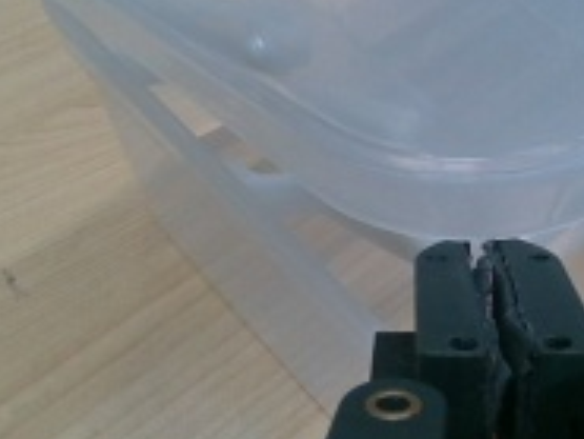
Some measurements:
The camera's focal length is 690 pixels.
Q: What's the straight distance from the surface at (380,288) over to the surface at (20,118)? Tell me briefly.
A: Roughly 17 centimetres.
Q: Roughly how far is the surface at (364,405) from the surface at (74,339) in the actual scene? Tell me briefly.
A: Best guess: 20 centimetres.
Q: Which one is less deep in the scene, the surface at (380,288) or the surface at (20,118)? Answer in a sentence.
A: The surface at (380,288) is closest.
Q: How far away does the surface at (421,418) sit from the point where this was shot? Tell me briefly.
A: 7 centimetres, roughly.
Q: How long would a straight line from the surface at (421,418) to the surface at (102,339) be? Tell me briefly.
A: 21 centimetres or so.
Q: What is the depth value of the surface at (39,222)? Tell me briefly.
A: Somewhere near 29 centimetres.
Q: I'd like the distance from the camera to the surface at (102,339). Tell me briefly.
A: Depth: 26 centimetres.
